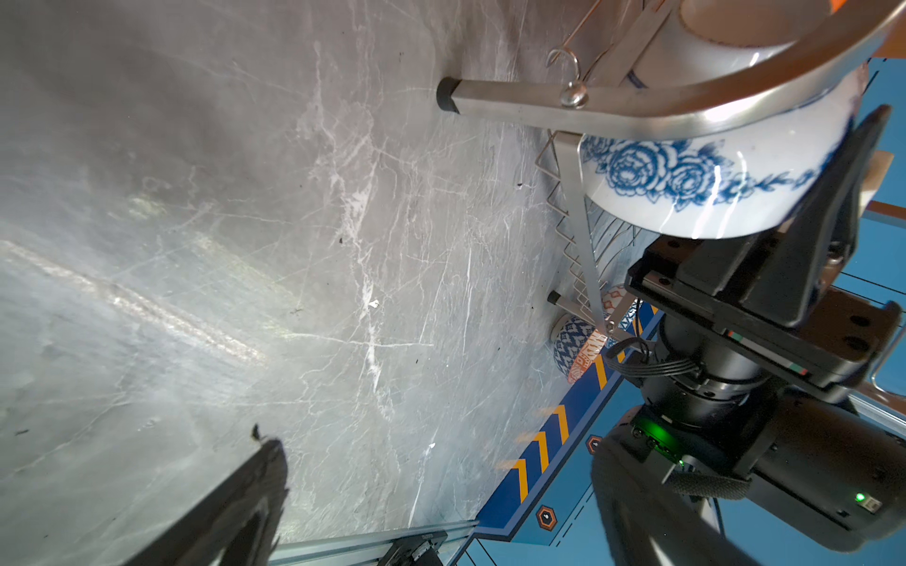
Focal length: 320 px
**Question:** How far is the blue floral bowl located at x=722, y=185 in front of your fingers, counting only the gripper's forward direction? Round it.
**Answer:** 6 cm

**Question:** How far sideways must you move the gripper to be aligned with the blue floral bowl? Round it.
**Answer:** 11 cm to the right

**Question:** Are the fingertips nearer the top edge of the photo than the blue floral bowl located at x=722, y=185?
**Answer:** no

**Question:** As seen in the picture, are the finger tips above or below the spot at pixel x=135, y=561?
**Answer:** above

